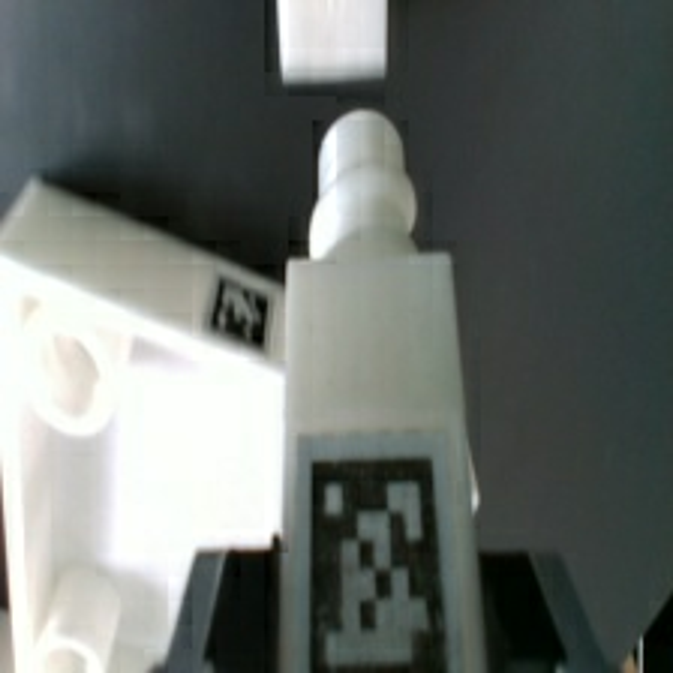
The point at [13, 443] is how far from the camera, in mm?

190

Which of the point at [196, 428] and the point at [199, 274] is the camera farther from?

point at [196, 428]

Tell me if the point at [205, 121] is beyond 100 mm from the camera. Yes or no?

yes

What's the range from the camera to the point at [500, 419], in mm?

222

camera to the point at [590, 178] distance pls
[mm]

183

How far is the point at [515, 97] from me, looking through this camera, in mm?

171

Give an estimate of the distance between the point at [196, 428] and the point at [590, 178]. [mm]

175

